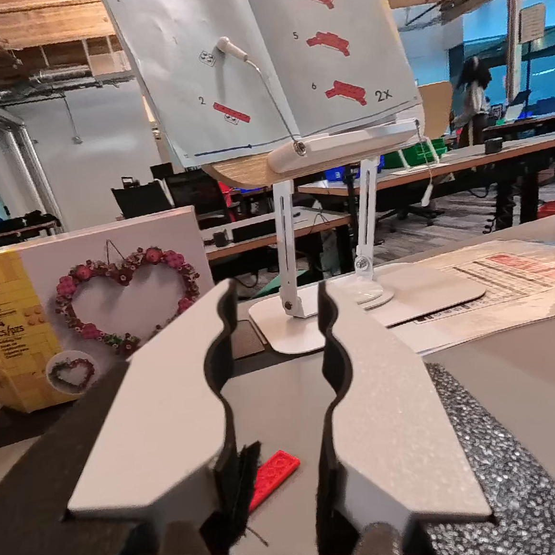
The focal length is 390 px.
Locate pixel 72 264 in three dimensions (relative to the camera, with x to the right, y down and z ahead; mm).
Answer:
(-165, -7, 314)

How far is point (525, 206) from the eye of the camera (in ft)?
7.764

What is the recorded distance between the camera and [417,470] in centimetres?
6.5

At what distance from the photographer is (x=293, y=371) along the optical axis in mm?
314

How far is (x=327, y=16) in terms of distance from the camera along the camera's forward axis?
1.158ft

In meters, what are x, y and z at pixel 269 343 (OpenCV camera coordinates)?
(-0.008, 0.069, 0.376)

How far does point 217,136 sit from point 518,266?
355mm

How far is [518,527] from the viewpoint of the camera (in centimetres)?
5.6

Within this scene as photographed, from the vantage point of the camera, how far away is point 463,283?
0.412 m

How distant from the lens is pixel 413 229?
4254 millimetres

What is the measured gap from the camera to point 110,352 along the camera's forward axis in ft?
1.102

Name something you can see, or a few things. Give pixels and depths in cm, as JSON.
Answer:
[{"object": "lego box", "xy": [67, 306], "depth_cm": 31.9}, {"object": "open instruction booklet", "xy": [250, 28], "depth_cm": 32.4}, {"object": "sleeved sheet", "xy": [539, 282], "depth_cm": 38.5}, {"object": "flat red lego plate", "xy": [275, 478], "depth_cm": 20.0}]
